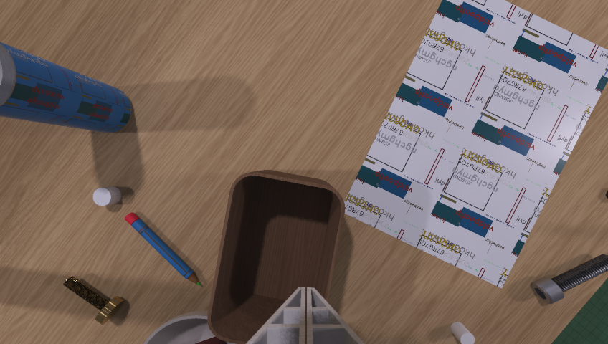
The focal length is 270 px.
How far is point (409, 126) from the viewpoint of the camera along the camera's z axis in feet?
1.038

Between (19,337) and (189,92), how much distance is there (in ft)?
1.176

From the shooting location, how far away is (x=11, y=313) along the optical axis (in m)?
0.328

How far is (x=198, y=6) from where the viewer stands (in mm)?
315

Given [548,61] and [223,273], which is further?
[548,61]

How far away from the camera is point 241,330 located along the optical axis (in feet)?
0.828

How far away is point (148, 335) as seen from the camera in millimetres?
327

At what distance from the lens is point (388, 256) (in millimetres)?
321

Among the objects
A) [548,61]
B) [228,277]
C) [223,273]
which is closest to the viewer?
[223,273]

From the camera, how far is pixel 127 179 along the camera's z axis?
1.055ft

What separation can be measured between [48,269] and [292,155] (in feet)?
1.051

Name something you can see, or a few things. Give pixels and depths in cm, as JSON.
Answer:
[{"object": "bolt", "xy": [95, 299], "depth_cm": 30.8}, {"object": "can", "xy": [57, 94], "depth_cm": 22.3}, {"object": "bin", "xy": [272, 249], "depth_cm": 31.9}, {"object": "cap", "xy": [462, 333], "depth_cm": 30.3}, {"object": "marker", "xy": [161, 247], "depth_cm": 31.3}]

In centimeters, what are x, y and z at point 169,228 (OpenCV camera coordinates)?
(-15.8, 6.7, 32.3)

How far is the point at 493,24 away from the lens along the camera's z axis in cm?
31.2

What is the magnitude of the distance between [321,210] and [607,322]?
5.435ft

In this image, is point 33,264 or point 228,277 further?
point 33,264

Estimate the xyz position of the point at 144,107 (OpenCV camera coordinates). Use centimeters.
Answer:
(-18.5, -7.5, 31.9)

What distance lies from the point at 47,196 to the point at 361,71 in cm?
39.6
